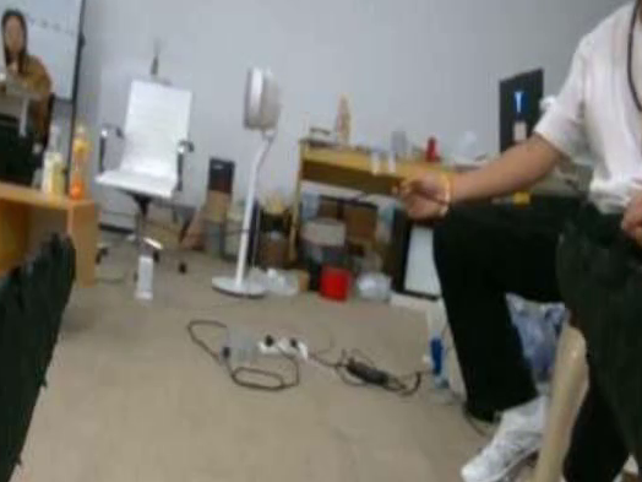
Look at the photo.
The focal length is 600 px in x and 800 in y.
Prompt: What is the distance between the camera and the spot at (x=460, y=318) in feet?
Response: The distance from the camera to the spot at (x=460, y=318) is 5.1 ft.

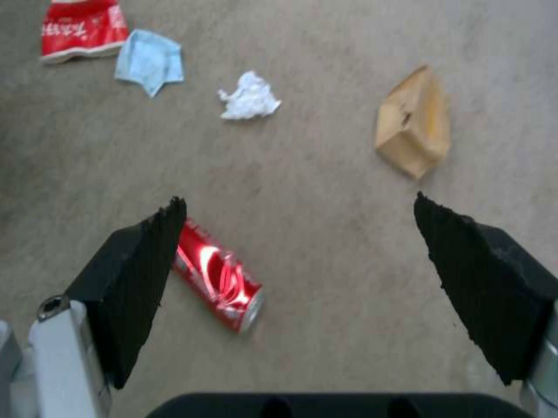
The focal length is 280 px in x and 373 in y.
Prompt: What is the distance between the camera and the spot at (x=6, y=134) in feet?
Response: The distance from the camera to the spot at (x=6, y=134) is 1.6 ft.

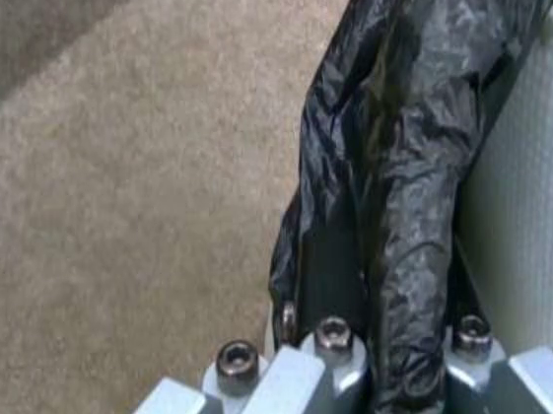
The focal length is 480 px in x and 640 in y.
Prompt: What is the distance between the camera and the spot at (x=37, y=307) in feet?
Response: The distance from the camera to the spot at (x=37, y=307) is 1.3 ft.

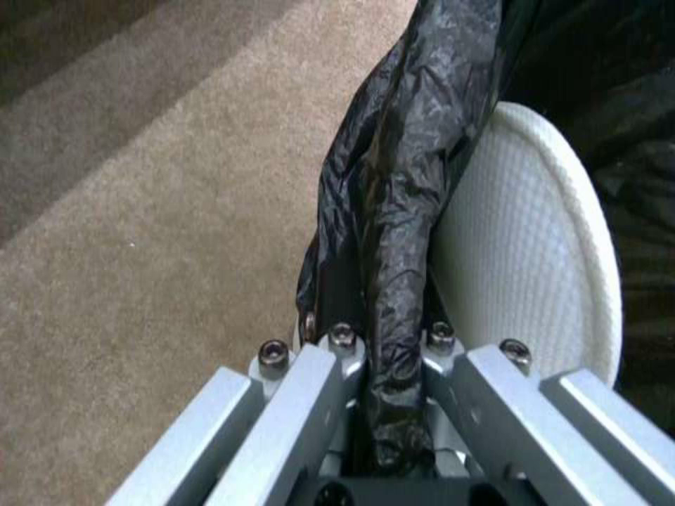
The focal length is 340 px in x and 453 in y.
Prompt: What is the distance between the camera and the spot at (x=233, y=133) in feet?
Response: The distance from the camera to the spot at (x=233, y=133) is 1.5 ft.

